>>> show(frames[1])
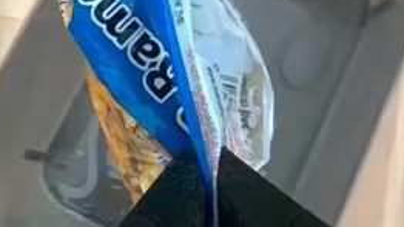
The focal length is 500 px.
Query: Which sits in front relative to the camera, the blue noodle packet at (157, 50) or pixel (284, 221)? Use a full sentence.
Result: Of pixel (284, 221) and the blue noodle packet at (157, 50), the one nearer the lens is pixel (284, 221).
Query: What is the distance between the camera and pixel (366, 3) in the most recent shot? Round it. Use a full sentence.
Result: The distance from the camera to pixel (366, 3) in the most recent shot comes out to 11 inches.
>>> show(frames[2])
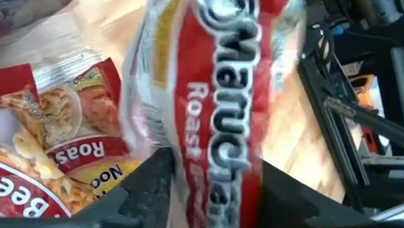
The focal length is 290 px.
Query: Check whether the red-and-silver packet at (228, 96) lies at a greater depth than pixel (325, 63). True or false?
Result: False.
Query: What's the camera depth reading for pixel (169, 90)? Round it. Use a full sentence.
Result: Relative to the camera, pixel (169, 90) sits at a depth of 3 inches.
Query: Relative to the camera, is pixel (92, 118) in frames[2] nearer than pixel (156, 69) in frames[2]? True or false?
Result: False.
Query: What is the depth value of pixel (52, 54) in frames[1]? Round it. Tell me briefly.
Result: The depth of pixel (52, 54) in frames[1] is 10 inches.
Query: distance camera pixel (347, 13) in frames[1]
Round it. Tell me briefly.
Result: The depth at pixel (347, 13) in frames[1] is 11 inches.
